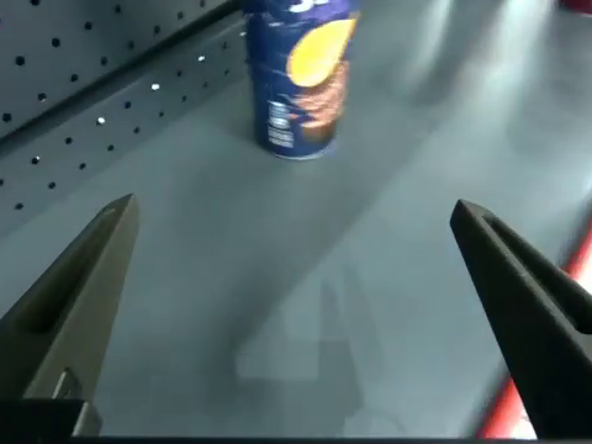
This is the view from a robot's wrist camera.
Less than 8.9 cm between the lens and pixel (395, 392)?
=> Nope
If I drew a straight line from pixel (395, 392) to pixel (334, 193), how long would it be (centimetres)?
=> Approximately 14.0 cm
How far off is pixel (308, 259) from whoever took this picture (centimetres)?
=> Approximately 26.2 cm
